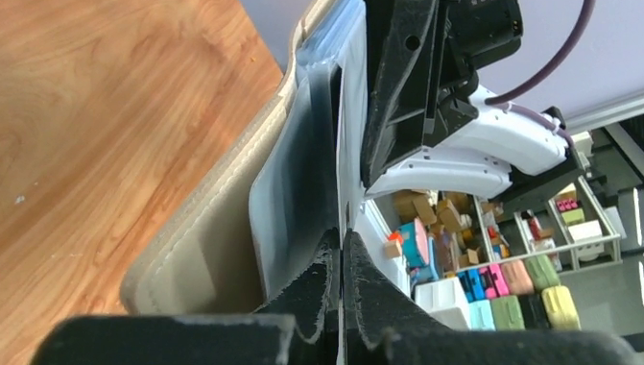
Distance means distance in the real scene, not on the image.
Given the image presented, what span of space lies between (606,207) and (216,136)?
483.1 centimetres

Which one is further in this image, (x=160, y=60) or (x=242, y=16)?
(x=242, y=16)

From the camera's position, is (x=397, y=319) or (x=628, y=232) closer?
(x=397, y=319)

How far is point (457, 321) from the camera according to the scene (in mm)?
3601

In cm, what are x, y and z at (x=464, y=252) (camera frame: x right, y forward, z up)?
(152.4, 435.0, -74.6)

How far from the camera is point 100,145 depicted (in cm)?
33.4

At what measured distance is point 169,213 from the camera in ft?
1.237

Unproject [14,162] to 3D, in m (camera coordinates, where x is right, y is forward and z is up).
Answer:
(-0.194, 0.272, 0.012)

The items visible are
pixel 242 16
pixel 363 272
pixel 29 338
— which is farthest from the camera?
pixel 242 16

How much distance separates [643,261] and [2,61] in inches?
203.41

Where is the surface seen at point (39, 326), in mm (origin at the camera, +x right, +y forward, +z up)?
(-168, 254, -86)

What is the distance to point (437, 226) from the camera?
13.840 feet

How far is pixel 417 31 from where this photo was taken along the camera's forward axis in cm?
21.5

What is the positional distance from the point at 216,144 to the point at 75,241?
0.209m

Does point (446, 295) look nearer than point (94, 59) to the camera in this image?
No

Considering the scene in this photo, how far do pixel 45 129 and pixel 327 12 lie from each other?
24.8 cm

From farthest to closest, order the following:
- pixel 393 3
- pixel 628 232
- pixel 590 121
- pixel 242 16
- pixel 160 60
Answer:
pixel 628 232 > pixel 590 121 > pixel 242 16 > pixel 160 60 > pixel 393 3

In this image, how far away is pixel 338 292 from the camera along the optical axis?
9.2 cm

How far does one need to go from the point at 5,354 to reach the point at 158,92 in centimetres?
25.8

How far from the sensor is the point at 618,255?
13.169 feet

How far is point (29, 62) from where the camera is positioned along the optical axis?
0.303m

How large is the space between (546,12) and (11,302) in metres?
0.747

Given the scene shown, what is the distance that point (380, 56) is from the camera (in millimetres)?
226
